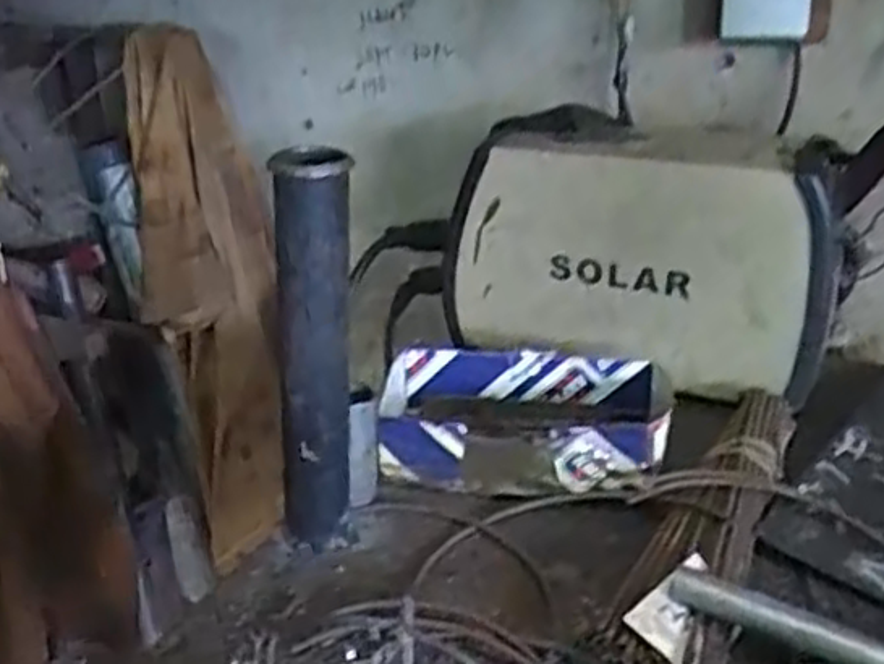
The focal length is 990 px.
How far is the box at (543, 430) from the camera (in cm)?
84.9
